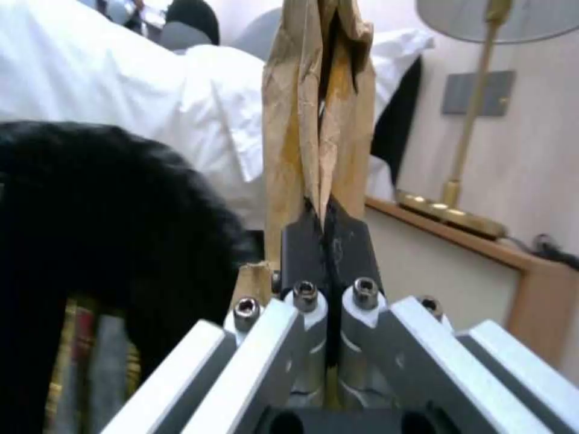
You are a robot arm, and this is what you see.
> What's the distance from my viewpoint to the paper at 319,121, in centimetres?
It's 13.4 cm away.
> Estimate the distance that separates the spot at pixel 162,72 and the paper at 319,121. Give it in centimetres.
Roughly 44.8 cm.
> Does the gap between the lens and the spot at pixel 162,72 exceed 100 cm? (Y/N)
N
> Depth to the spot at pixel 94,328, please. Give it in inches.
About 9.9 in.
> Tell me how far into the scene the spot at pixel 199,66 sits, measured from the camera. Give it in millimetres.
I'd estimate 534 mm.
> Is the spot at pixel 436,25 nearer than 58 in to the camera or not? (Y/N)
Y
